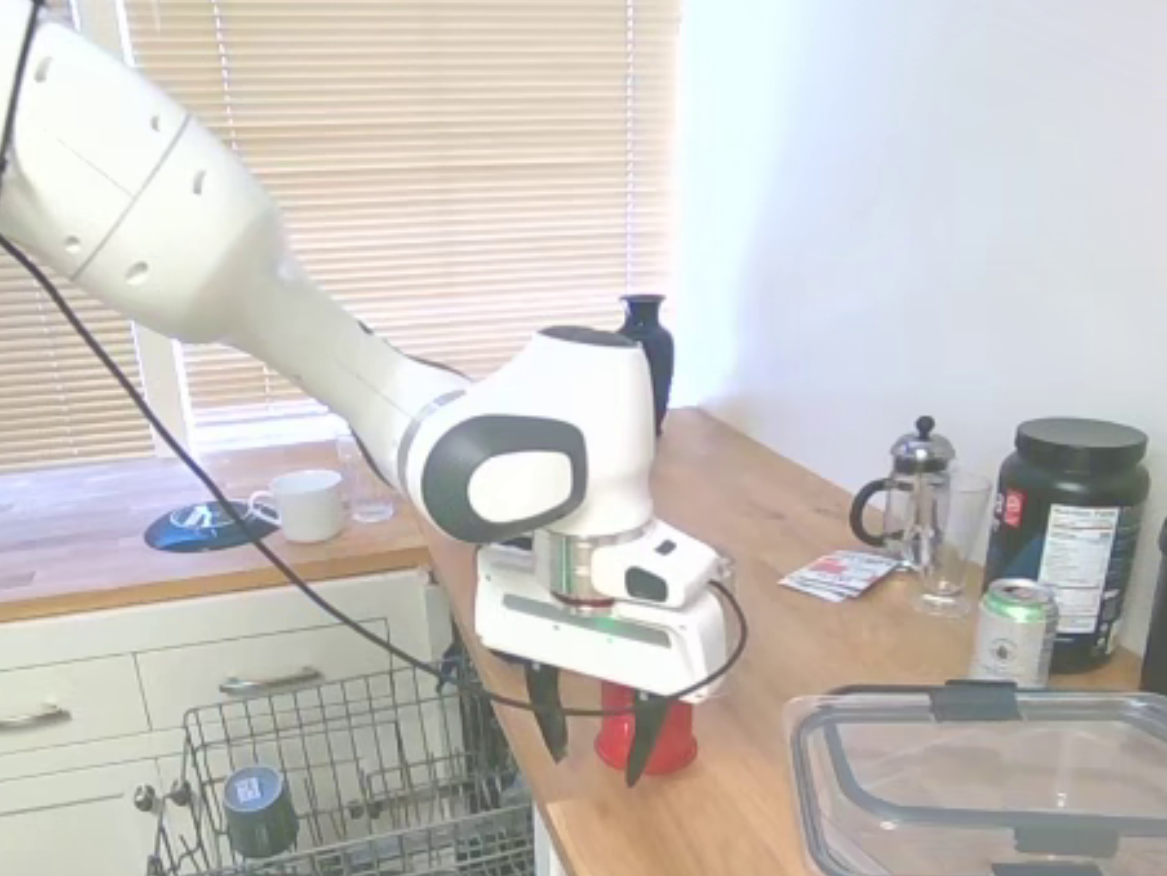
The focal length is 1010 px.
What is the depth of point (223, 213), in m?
0.514
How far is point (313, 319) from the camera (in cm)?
66.3
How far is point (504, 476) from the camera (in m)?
0.627
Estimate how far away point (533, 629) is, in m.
0.774
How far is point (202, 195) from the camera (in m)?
0.506
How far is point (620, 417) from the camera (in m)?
0.656
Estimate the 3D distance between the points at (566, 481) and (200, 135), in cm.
28.7
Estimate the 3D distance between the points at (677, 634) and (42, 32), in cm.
50.3
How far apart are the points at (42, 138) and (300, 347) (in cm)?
21.9
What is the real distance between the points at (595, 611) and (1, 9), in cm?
49.7
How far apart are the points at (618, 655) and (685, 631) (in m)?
0.065
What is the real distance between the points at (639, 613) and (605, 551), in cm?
5.2
